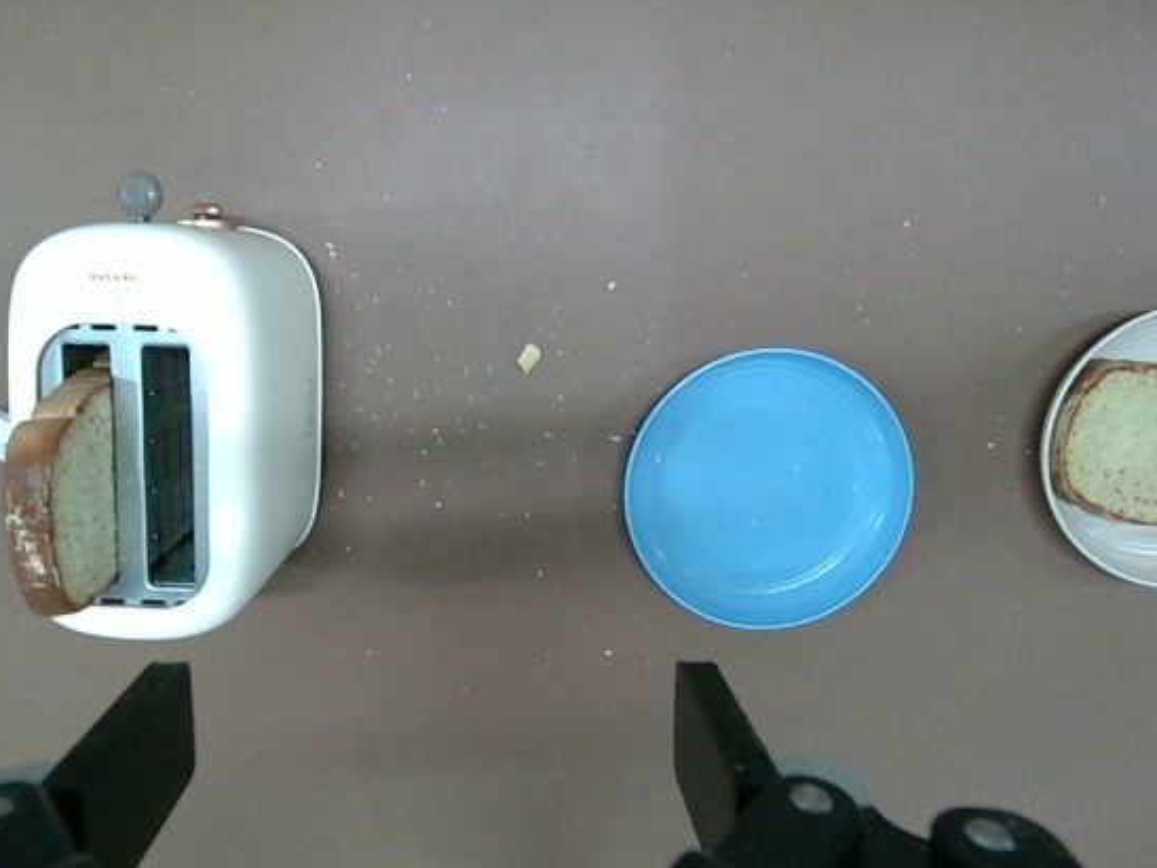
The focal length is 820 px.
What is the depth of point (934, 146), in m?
0.55
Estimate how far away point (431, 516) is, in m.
0.59
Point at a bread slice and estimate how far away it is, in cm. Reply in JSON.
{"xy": [62, 450], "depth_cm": 36.6}
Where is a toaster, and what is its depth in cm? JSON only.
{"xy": [201, 307], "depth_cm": 40.9}
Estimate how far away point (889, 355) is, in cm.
56.7
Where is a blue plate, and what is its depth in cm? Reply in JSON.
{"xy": [769, 467], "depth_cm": 57.3}
